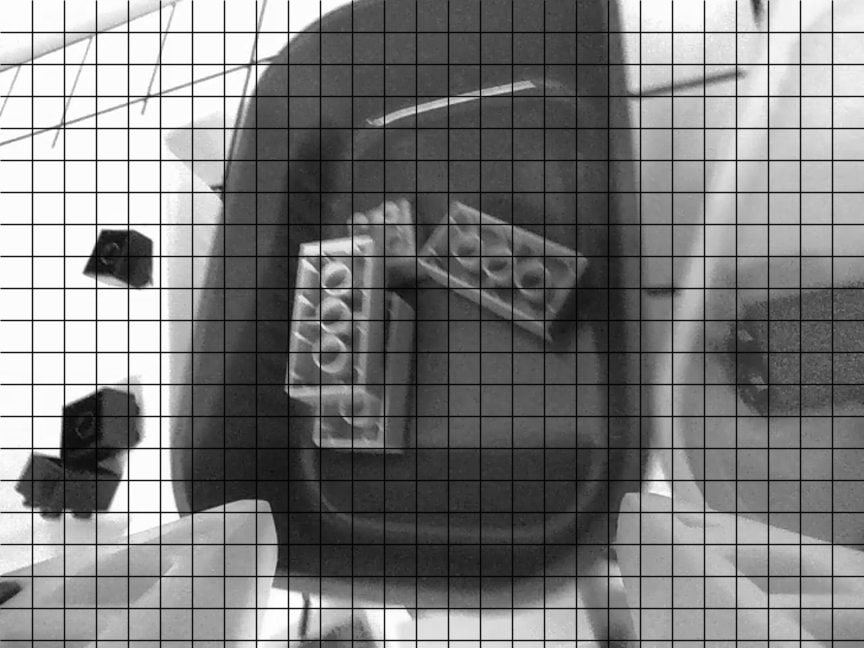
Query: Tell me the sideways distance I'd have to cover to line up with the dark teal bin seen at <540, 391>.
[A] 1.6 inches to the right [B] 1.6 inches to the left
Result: A
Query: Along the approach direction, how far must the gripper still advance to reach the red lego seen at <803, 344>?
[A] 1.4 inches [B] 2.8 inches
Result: B
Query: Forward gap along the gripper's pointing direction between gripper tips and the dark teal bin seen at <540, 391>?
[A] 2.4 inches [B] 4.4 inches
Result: B
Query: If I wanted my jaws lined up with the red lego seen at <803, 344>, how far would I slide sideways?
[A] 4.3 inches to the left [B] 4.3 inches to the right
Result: B
